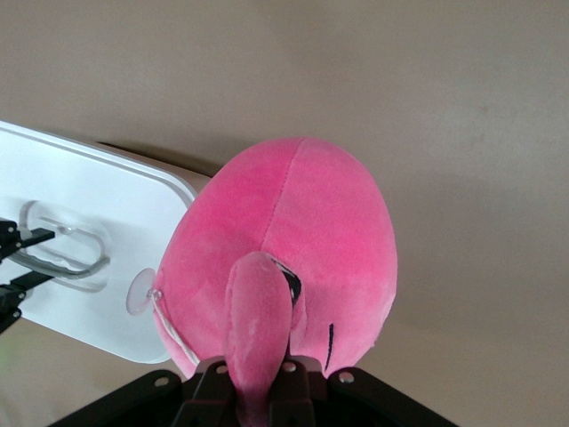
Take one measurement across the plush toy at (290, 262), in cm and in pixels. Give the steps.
Real size ≈ 15.5 cm
Edges: (186, 374), (372, 177)
Apparent size = √((372 − 186)² + (374 − 177)²) = 271 px
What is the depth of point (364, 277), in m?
0.185
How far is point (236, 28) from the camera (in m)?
0.440
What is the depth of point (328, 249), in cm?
18.0
